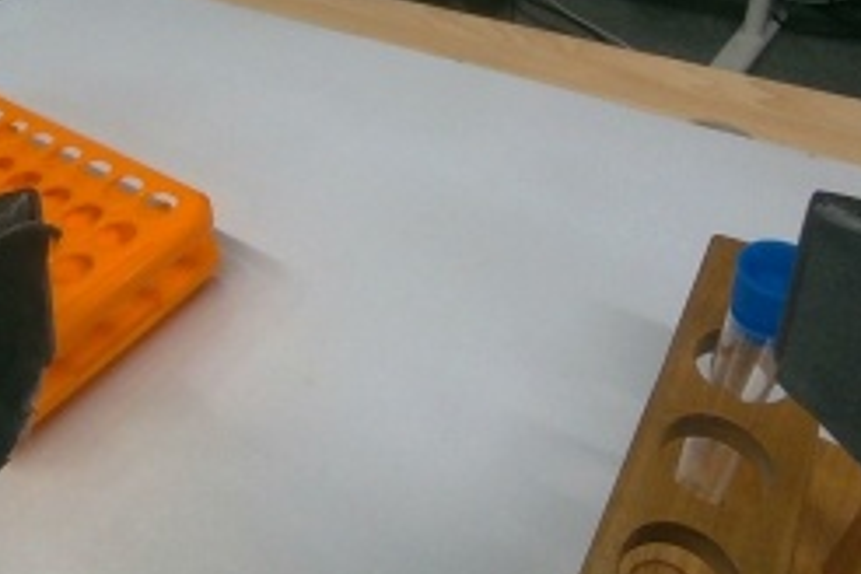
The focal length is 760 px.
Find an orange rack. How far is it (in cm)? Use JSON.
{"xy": [131, 257], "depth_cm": 29.5}
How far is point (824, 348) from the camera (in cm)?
7.9
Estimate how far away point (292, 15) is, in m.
0.604
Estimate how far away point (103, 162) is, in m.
0.349
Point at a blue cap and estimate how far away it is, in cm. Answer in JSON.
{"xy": [764, 260], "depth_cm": 15.8}
